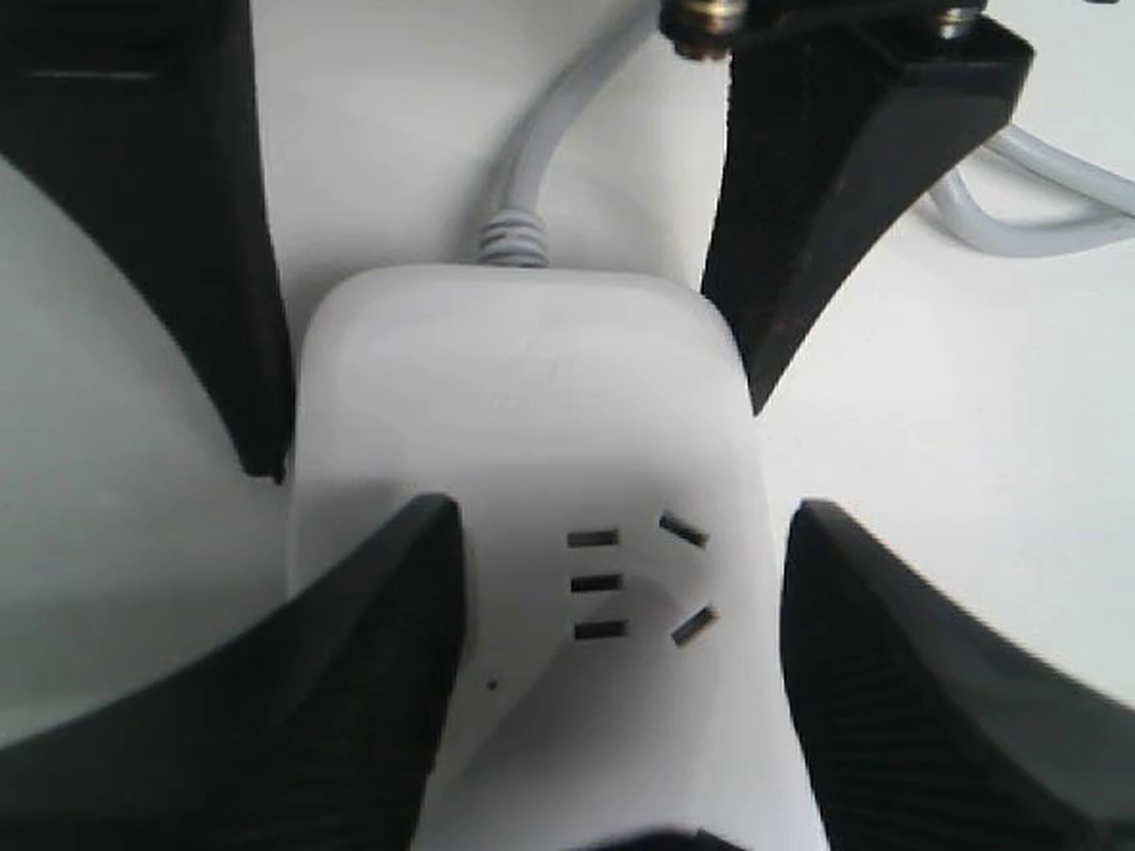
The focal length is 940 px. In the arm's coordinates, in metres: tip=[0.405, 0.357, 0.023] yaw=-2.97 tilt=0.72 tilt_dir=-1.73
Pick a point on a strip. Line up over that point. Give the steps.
Strip: at (520, 393)
Where the gripper would land: (595, 621)
Offset right in the image ≈ -0.011 m
Offset up in the image ≈ 0.032 m
Image right, in the arm's axes = (cos(yaw), sin(yaw)) = (cos(-2.97), sin(-2.97)) = (-0.985, -0.171)
Image up, in the arm's axes = (-sin(yaw), cos(yaw)) = (0.171, -0.985)
Move = offset right · image right + offset up · image up = -0.011 · (-0.985, -0.171) + 0.032 · (0.171, -0.985) = (0.016, -0.030) m
New position = tip + move = (0.405, 0.357) + (0.016, -0.030) = (0.421, 0.327) m
Distance to move = √(0.016² + (-0.030)²) = 0.034 m
Lined up before moving (within 0.02 m)? 0.034 ≥ 0.02, so no
